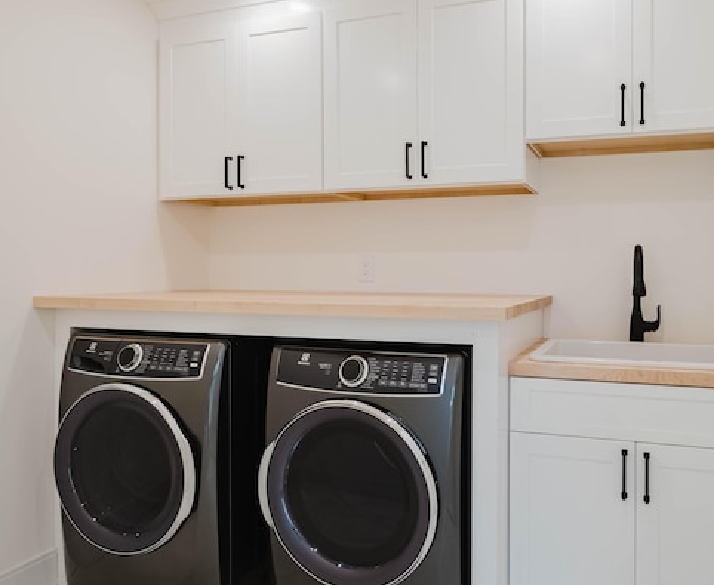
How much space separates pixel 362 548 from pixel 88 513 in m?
0.97

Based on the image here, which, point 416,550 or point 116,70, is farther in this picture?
point 116,70

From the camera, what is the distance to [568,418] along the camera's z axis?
1.72m

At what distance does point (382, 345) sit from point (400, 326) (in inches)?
3.7

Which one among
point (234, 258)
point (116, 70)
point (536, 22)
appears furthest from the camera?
point (234, 258)

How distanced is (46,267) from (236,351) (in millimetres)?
864

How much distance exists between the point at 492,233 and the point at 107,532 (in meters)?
1.82

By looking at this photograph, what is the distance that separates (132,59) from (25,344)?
1.28m

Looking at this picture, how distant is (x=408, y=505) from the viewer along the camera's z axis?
1.67m

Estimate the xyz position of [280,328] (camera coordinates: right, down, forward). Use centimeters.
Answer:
(-24, 11, 193)

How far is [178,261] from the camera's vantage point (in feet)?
9.58

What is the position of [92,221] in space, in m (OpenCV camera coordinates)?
(-1.06, -0.29, 2.46)

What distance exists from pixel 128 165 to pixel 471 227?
4.95 feet

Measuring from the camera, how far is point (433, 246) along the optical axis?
8.65ft

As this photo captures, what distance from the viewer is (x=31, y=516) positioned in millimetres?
2229

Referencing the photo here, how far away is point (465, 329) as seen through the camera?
1.67 m

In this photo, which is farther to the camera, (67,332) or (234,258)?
(234,258)

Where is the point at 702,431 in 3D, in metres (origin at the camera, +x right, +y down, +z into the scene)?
(0.96, 0.39, 1.58)

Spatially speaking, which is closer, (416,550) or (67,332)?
(416,550)

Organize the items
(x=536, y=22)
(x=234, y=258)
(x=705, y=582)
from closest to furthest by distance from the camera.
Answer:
(x=705, y=582) → (x=536, y=22) → (x=234, y=258)

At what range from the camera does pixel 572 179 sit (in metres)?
2.39

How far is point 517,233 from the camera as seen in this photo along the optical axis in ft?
8.15

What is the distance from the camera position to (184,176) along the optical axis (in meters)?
2.72
